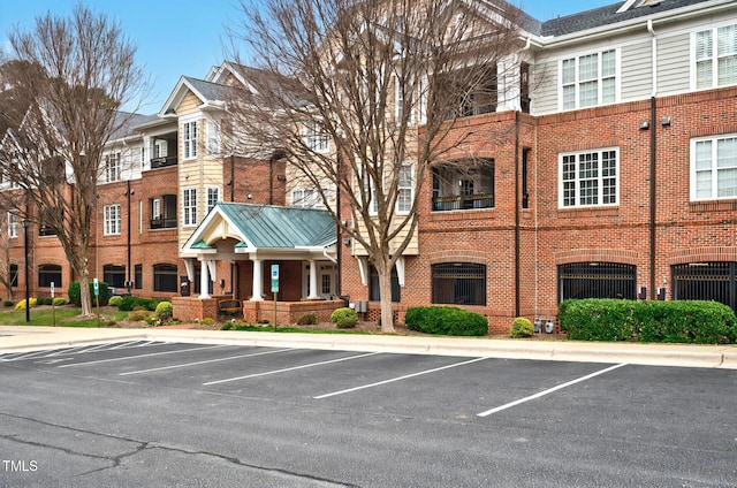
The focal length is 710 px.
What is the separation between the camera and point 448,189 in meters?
24.5

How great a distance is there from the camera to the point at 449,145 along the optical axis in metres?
23.7

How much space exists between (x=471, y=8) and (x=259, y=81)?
6.42 metres

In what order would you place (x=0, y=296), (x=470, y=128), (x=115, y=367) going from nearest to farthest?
(x=115, y=367), (x=470, y=128), (x=0, y=296)

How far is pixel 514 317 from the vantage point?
72.8ft

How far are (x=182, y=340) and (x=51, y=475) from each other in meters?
15.4

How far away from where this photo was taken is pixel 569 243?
22156 millimetres

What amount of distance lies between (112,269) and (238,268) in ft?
39.9

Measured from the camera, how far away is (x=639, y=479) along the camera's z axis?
6723mm

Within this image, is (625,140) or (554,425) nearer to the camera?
(554,425)

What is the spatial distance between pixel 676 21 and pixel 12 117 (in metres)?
25.1

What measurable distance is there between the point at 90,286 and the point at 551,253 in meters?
25.1

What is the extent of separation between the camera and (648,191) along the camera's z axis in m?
20.7

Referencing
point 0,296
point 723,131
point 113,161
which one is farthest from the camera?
point 0,296

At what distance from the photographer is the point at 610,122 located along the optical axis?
21.4 metres

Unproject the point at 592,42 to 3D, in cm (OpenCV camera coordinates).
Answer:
(692, -625, 2181)

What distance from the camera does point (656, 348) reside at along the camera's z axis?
15.4 m

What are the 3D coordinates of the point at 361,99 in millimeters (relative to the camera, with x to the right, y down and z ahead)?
(-221, -4262, 20812)

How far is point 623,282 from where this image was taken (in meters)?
21.2

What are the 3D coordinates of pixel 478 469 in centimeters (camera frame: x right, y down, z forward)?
(112, 230, 721)

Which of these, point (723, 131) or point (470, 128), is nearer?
point (723, 131)

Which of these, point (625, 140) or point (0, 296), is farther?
point (0, 296)

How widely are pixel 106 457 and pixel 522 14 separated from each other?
17.7 m
